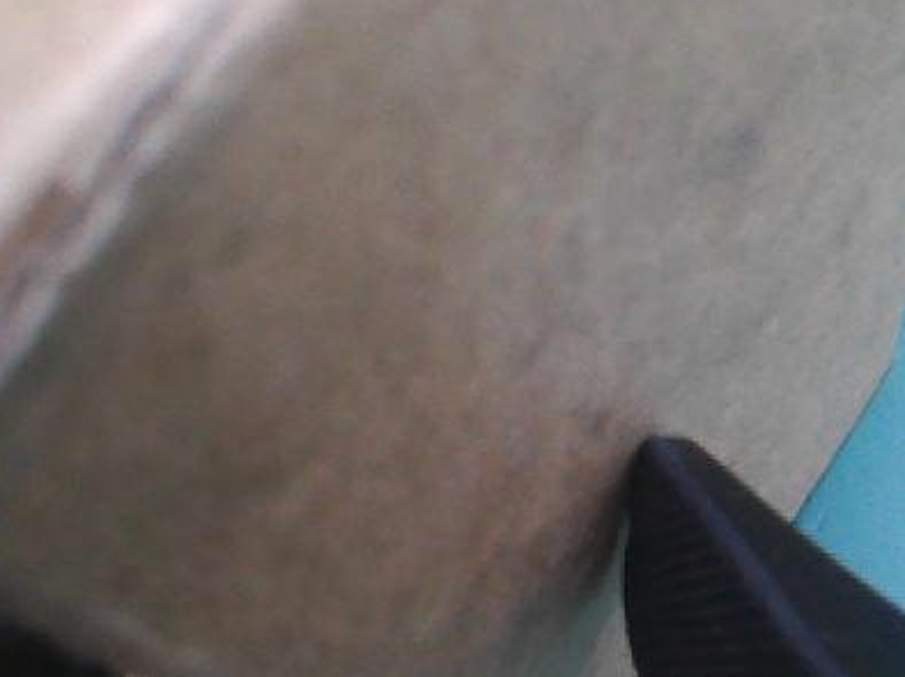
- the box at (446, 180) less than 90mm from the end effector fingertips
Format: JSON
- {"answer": true}
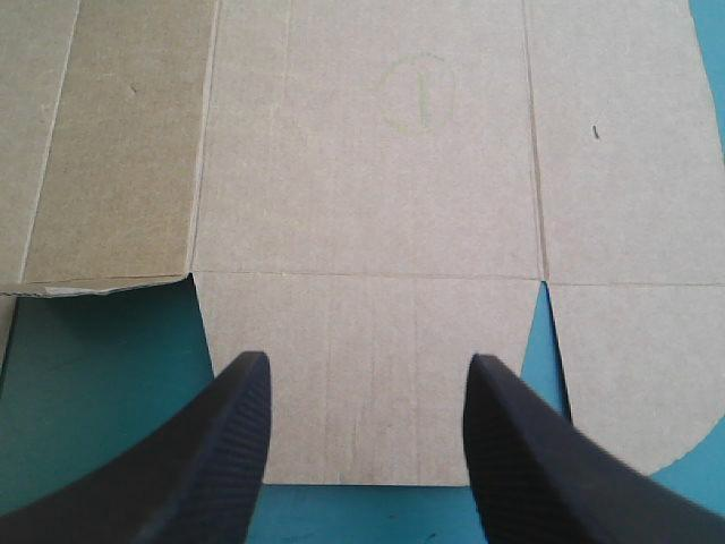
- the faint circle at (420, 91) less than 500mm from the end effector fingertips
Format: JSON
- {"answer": true}
